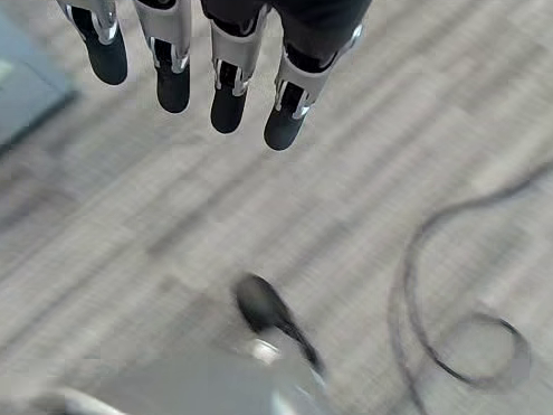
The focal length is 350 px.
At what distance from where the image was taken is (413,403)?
22.45 inches

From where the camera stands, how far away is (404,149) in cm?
68.3

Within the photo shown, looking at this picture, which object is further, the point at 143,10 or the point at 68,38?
the point at 68,38

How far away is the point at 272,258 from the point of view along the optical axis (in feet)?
2.075

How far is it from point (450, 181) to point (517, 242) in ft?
0.493

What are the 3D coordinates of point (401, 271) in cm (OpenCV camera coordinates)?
(21.9, 11.3, 62.7)

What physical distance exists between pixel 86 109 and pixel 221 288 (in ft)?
1.548

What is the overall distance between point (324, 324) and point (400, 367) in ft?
0.453

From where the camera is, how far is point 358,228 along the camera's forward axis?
2.125ft

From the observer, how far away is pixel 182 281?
61.9cm

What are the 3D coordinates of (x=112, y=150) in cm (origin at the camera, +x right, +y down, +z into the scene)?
(-33.2, -11.4, 69.9)

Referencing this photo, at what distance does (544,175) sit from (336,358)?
1.638 feet

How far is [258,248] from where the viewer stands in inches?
25.08

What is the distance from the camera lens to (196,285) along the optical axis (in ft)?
2.014

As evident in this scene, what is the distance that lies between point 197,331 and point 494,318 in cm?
50.1

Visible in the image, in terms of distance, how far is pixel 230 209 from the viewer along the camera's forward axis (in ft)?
2.150

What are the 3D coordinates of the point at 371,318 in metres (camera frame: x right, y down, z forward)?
(0.162, 0.191, 0.608)

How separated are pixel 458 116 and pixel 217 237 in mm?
514

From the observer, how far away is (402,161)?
2.221 ft
